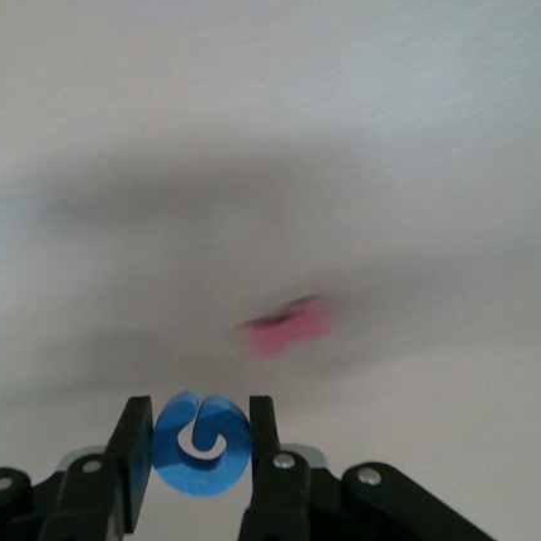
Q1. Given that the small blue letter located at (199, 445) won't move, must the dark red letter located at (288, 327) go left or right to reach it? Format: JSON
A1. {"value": "left"}

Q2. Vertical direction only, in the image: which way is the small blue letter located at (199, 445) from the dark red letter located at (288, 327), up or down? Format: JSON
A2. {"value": "down"}

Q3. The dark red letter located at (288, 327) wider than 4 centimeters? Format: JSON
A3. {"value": false}

